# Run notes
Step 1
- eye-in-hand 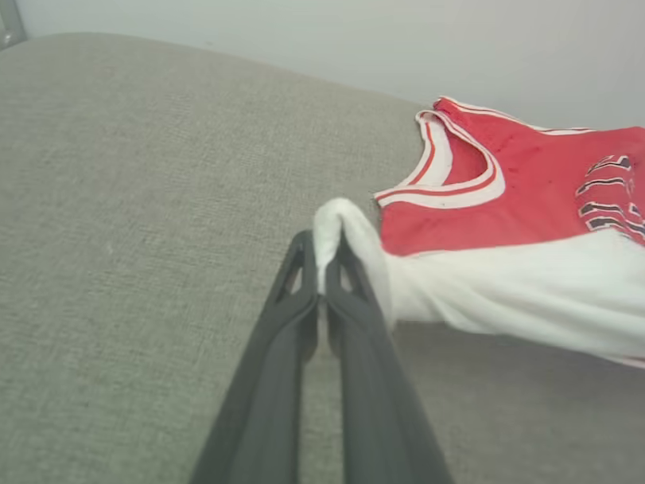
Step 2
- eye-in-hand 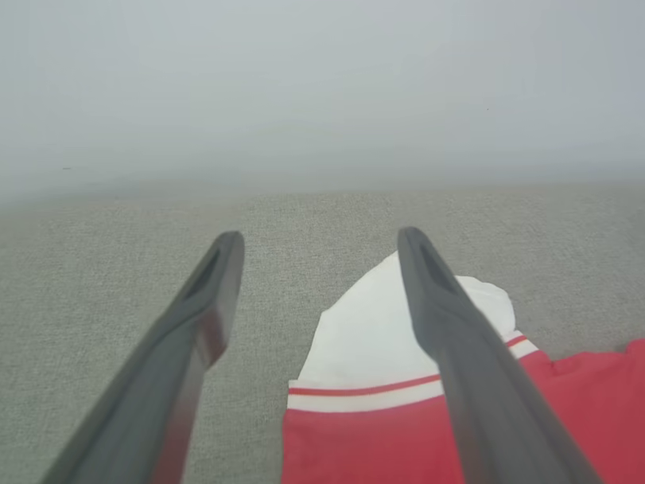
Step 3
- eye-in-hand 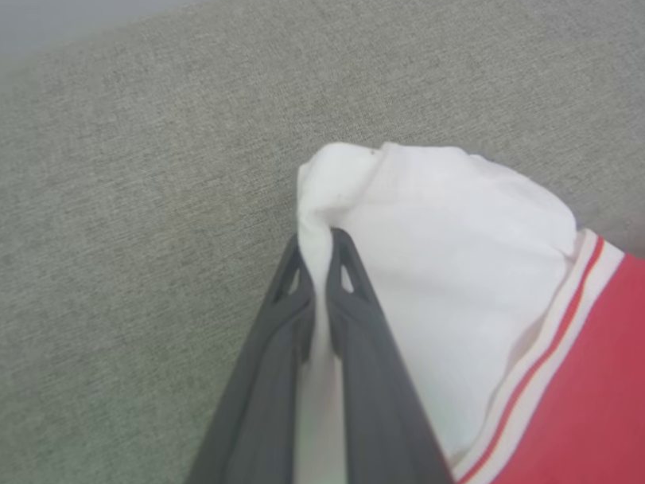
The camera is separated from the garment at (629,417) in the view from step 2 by 0.24 m.
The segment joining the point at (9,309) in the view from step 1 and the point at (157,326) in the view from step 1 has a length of 0.06 m.
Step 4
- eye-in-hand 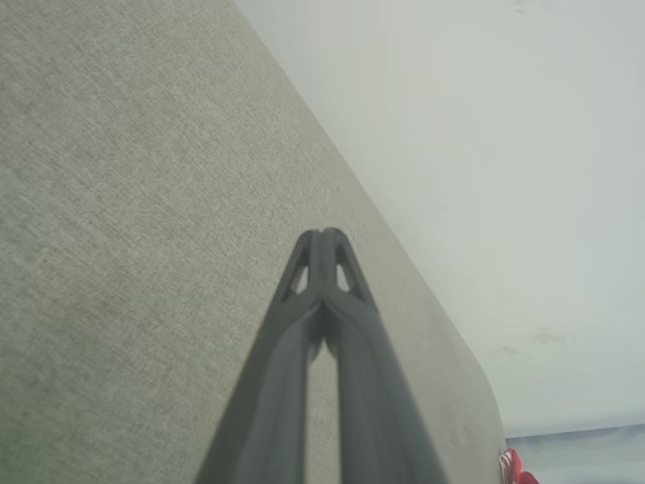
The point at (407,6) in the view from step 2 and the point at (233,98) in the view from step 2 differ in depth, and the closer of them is the point at (407,6) in the view from step 2.
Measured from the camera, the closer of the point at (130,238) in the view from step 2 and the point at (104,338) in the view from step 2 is the point at (104,338) in the view from step 2.
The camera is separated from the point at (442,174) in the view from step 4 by 0.64 m.
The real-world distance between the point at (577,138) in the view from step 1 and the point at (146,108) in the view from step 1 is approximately 0.37 m.
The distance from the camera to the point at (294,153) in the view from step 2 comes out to 0.52 m.
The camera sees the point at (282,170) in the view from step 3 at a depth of 0.17 m.
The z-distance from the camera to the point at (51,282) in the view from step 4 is 0.15 m.
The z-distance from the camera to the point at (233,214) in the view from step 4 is 0.24 m.
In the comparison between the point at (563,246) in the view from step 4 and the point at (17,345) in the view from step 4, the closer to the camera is the point at (17,345) in the view from step 4.
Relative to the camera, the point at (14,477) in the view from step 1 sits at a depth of 0.13 m.
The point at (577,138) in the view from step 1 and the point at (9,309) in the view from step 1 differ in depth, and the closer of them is the point at (9,309) in the view from step 1.
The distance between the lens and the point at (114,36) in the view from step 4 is 0.21 m.
